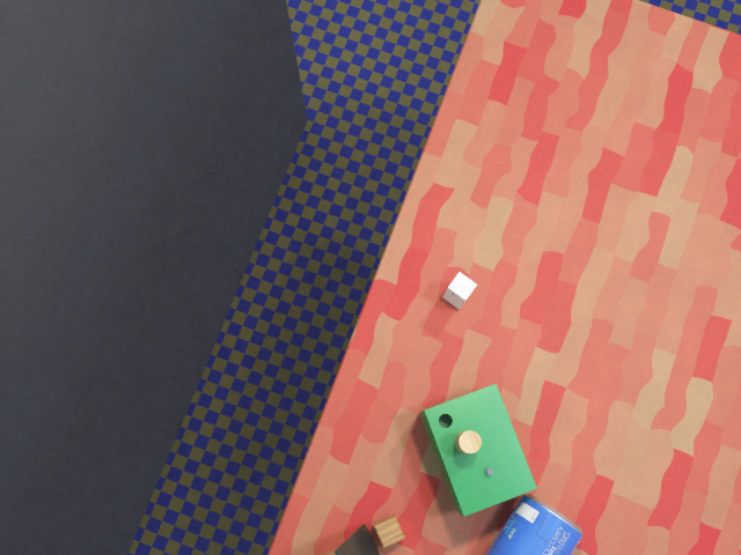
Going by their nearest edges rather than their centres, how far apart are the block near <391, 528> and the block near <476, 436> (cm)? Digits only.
6.4

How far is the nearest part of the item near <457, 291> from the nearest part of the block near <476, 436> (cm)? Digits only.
9.7

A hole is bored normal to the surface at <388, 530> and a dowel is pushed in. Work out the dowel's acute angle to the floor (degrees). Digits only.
90

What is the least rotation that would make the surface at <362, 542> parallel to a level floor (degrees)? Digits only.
78

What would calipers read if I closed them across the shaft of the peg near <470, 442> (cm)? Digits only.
2.3

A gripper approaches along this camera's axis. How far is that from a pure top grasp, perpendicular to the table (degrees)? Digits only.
11

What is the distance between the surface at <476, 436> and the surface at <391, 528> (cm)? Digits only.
15.9

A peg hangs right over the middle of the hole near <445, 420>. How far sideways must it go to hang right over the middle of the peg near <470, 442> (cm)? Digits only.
3.0

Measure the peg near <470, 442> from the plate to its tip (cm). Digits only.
4.0

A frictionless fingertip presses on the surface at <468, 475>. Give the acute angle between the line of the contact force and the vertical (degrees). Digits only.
0

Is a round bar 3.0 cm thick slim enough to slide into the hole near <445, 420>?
Nope.

